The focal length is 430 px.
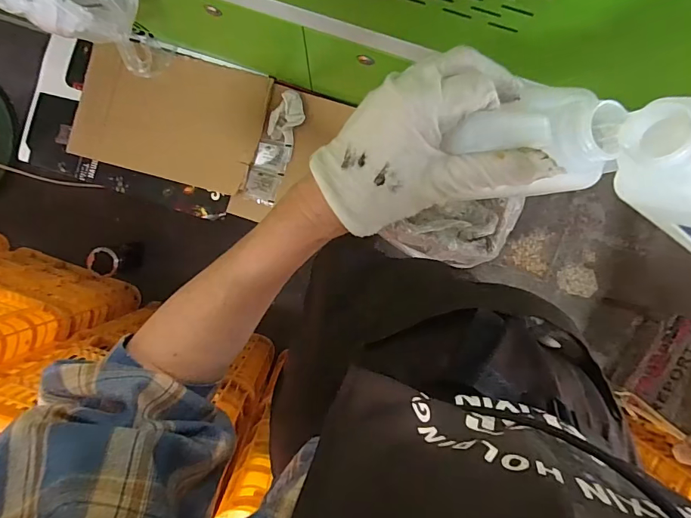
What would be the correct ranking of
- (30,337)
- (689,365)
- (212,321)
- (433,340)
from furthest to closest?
1. (689,365)
2. (30,337)
3. (433,340)
4. (212,321)

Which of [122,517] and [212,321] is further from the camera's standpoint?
[212,321]

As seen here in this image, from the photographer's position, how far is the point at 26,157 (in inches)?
35.44

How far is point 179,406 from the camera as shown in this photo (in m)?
0.286

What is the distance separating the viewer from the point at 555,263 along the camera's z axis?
137.7 centimetres

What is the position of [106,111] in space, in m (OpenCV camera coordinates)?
(-0.508, -0.314, 0.865)

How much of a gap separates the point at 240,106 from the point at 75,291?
68.6 cm

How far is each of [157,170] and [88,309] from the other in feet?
1.352

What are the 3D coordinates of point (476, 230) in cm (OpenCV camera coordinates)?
(33.4, -7.7, 112.3)

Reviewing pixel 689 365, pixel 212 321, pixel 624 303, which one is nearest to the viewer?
pixel 212 321

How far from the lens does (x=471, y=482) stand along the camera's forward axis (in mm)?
200

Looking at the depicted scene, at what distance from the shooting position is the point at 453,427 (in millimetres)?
256

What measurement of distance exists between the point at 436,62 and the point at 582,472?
0.717 ft

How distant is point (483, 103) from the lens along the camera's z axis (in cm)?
22.0

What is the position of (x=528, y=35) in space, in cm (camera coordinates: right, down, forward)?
(17.2, -21.1, 39.8)

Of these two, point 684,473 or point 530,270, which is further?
point 530,270

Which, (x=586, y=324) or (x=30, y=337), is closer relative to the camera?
(x=30, y=337)

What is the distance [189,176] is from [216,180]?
2.46 inches

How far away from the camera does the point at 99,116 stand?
862mm

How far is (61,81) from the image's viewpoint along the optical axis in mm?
857

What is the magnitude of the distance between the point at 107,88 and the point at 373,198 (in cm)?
86.5

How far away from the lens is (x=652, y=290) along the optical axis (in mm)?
1388

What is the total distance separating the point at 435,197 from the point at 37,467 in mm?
255
